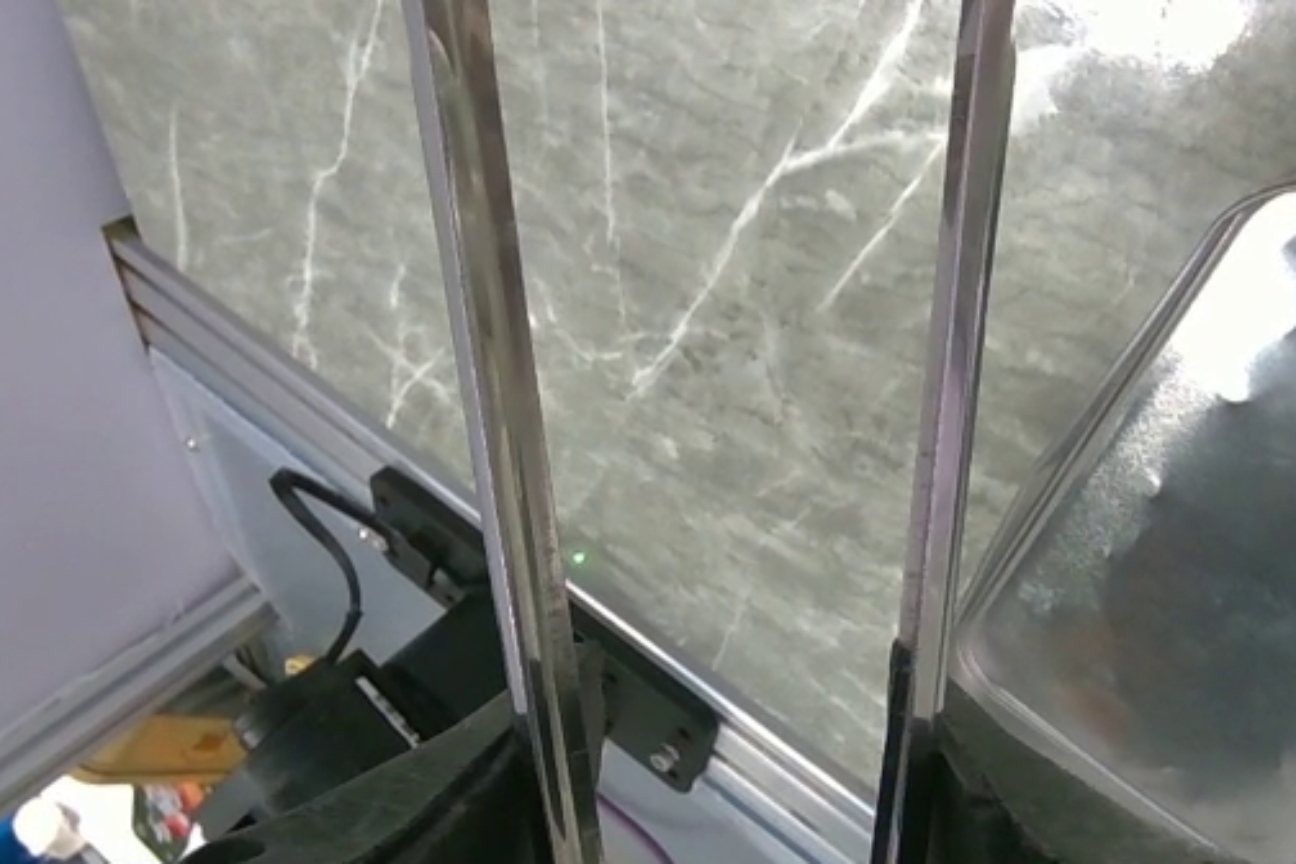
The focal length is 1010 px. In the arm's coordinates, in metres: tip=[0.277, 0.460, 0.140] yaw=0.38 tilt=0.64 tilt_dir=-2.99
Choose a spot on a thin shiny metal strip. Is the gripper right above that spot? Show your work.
Thin shiny metal strip: at (487, 394)
Where the gripper would land: (1080, 328)
Error right in the image: about -0.006 m
Error up in the image: about 0.061 m (measured parallel to the ground, though from here the point appears below the landing spot)
Image right, in the arm's axes = (cos(yaw), sin(yaw)) = (cos(0.38), sin(0.38)) = (0.929, 0.371)
Image up, in the arm's axes = (-sin(yaw), cos(yaw)) = (-0.371, 0.929)
Move = error right * image right + error up * image up = -0.006 * (0.929, 0.371) + 0.061 * (-0.371, 0.929) = (-0.028, 0.054) m
Goal = tip + move = (0.277, 0.460) + (-0.028, 0.054) = (0.249, 0.514) m
Length of the move = sqrt((-0.028)^2 + 0.054^2) = 0.061 m
Lined up (within 0.02 m)? 0.061 >= 0.02, so no
